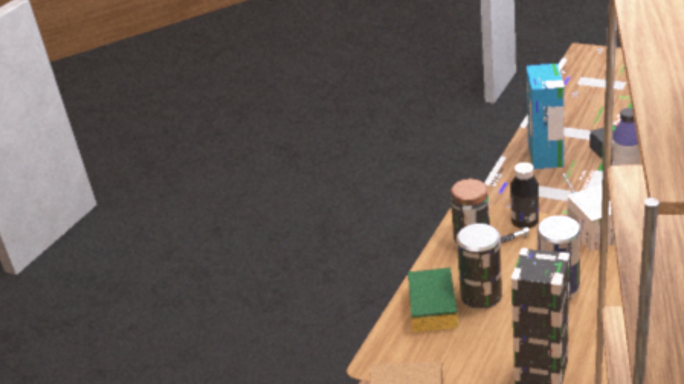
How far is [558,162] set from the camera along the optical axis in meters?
1.776

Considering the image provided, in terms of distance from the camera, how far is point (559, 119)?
172.5cm

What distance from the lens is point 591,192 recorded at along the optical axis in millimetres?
1591

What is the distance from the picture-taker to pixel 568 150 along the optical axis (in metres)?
1.829

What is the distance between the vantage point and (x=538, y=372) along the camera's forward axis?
131.0 centimetres

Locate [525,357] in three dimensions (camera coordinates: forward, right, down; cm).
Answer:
(130.2, 25.1, 22.6)

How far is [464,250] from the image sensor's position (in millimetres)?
1426

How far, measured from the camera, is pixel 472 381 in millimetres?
1360

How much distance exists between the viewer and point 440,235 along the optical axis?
1655 millimetres
